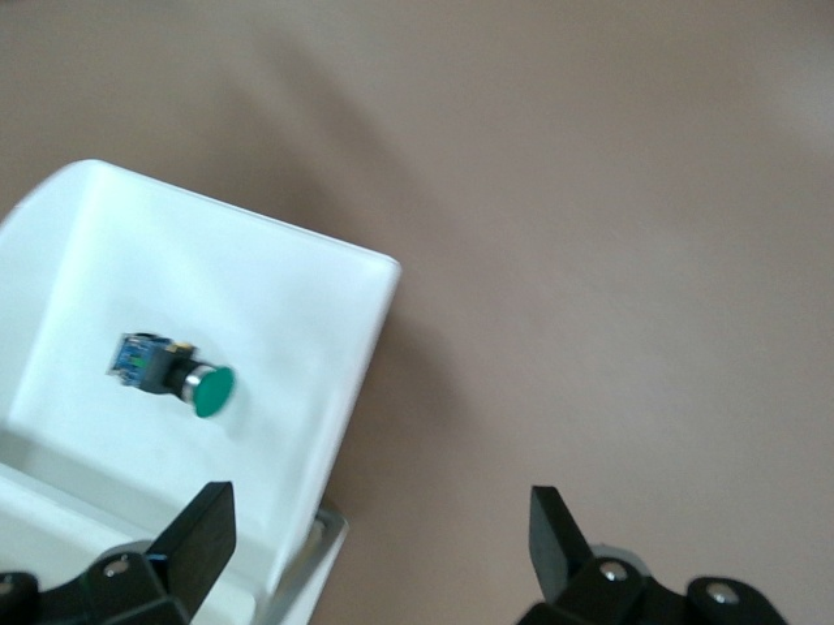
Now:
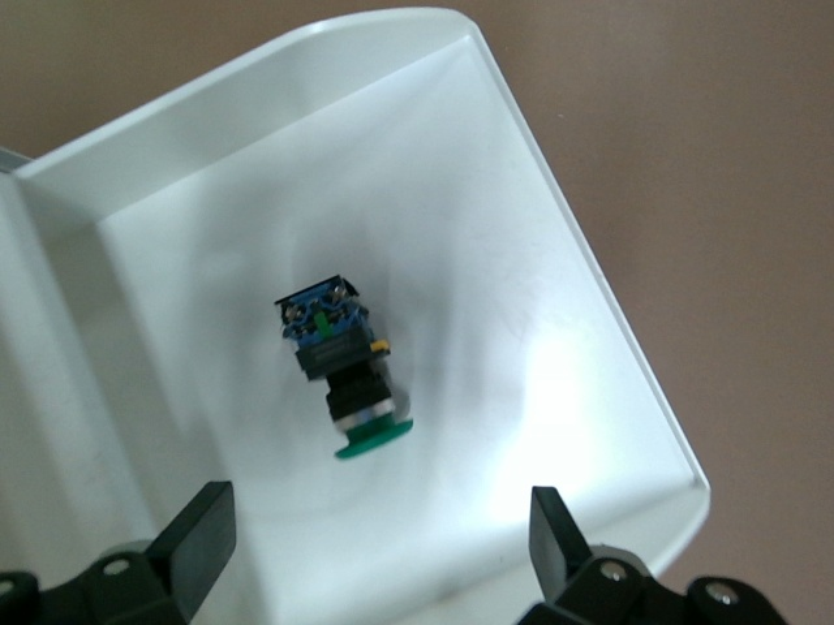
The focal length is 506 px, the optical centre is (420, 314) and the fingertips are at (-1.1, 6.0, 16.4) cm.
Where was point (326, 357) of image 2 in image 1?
[153, 375]
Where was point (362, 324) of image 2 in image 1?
[159, 345]
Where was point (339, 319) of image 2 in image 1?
[146, 353]
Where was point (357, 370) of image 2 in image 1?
[173, 367]
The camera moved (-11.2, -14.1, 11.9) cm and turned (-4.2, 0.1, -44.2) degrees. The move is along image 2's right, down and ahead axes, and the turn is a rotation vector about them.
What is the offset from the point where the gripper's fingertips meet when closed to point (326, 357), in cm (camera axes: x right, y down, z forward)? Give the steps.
Match in image 1: (153, 375)
Lens distortion: small
Without the rotation = (153, 375) rotated by (4.2, -0.1, 44.2) degrees = (197, 136)
Parallax in y = 136 − 357 = -221 px
Pixels from centre = 136 − 314 = -178 px
Depth = (focal length × move down − pixels from centre × move ahead) ÷ parallax = (506 × (-14.1) − (-178) × 11.9) ÷ (-221) = (-7134.6 − (-2118.2)) ÷ (-221) = -5016.4 ÷ (-221) = 22.7 cm
Right of the camera = (x − centre x) × depth ÷ focal length = (326 − 420) × 22.7 ÷ 506 = -4.2 cm
Down from the camera = (y − centre y) × depth ÷ focal length = (357 − 314) × 22.7 ÷ 506 = 1.9 cm
From the fingertips = (right, down, depth) − fingertips = (-4.2, 1.9, 22.7) − (-1.1, 6.0, 16.4) = (-3.1, -4.1, 6.3) cm
Would the fingertips close on that exact spot? no
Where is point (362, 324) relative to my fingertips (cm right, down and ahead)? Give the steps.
Match in image 1: (159, 345)
Lens distortion: small
Without the rotation = (159, 345) rotated by (4.2, -0.1, 44.2) degrees = (221, 118)
Parallax in y = 118 − 324 = -206 px
Pixels from centre = 118 − 314 = -196 px
Depth = (focal length × move down − pixels from centre × move ahead) ÷ parallax = (506 × (-14.1) − (-196) × 11.9) ÷ (-206) = (-7134.6 − (-2332.4)) ÷ (-206) = -4802.2 ÷ (-206) = 23.3 cm
Right of the camera = (x − centre x) × depth ÷ focal length = (362 − 420) × 23.3 ÷ 506 = -2.7 cm
Down from the camera = (y − centre y) × depth ÷ focal length = (324 − 314) × 23.3 ÷ 506 = 0.5 cm
From the fingertips = (right, down, depth) − fingertips = (-2.7, 0.5, 23.3) − (-1.1, 6.0, 16.4) = (-1.6, -5.5, 6.9) cm
Would the fingertips close on that exact spot? no
